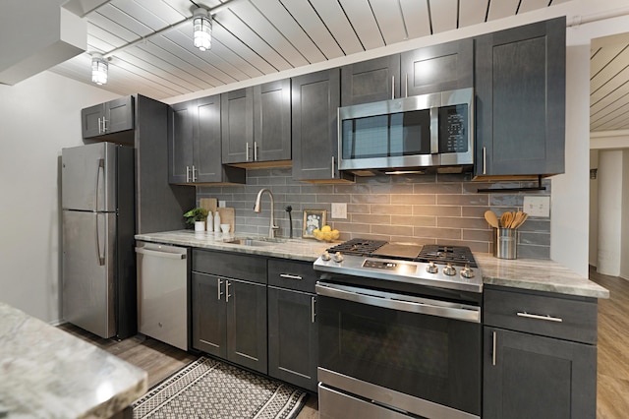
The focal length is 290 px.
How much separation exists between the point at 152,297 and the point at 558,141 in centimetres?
313

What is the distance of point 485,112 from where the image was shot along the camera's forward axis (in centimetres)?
170

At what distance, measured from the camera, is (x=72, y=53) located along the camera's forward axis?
69.7 inches

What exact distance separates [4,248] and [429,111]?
3.64 meters

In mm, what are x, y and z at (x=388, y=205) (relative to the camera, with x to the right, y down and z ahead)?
(582, -35, 2281)

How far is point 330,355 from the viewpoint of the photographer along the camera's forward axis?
170 cm

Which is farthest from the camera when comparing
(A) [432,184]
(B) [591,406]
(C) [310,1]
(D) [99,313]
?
(D) [99,313]

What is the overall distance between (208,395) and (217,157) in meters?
1.88

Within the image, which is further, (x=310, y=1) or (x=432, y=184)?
(x=432, y=184)

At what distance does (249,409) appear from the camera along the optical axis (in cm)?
182

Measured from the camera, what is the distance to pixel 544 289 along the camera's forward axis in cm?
130

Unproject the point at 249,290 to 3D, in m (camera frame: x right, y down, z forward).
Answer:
(-0.47, 0.58, 2.09)

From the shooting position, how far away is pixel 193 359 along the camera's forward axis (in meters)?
2.39

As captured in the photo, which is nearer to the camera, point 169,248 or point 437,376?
point 437,376

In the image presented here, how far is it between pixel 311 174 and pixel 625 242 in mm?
5781

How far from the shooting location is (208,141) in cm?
271

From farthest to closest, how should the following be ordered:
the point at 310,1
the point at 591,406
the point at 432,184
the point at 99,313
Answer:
the point at 99,313, the point at 432,184, the point at 310,1, the point at 591,406

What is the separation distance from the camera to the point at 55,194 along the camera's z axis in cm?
288

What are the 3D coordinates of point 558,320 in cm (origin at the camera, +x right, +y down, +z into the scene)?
(108, 49, 128)

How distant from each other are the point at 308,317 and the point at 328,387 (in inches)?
16.1

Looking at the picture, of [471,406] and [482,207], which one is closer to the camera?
[471,406]

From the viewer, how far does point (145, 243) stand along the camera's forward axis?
104 inches

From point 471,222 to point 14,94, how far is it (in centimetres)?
397
